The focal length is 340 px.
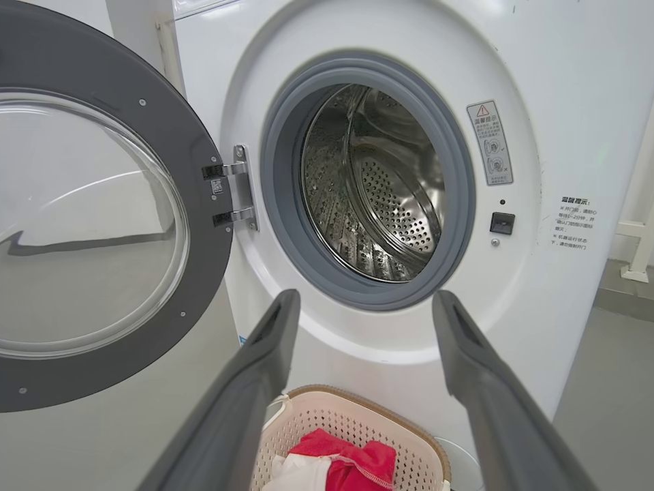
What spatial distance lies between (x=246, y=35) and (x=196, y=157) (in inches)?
6.88

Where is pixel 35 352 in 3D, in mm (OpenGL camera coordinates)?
(-370, -136, -431)

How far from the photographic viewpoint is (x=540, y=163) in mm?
284

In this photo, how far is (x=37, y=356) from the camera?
432mm

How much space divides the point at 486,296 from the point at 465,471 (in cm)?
28.3

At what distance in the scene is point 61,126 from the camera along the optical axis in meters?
0.410

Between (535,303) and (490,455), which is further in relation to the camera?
(535,303)

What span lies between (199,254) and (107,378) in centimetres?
21.9

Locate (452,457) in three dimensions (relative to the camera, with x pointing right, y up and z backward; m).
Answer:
(0.184, -0.313, -0.452)

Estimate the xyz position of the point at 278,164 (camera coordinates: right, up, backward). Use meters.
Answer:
(-0.074, 0.122, -0.533)

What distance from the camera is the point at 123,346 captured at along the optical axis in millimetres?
493

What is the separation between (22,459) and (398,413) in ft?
2.376

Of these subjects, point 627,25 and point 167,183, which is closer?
point 627,25

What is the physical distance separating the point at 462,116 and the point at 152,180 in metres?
0.399

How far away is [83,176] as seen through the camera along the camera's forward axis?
0.431 metres

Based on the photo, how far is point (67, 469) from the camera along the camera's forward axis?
23.67 inches

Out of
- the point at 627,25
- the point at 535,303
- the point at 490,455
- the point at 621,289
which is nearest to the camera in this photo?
the point at 490,455

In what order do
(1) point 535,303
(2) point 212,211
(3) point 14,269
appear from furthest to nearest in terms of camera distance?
(2) point 212,211
(3) point 14,269
(1) point 535,303

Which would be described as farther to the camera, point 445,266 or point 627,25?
point 445,266

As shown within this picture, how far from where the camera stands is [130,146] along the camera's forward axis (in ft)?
1.495

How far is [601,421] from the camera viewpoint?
590mm

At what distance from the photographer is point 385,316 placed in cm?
47.7

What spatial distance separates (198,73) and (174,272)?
297mm
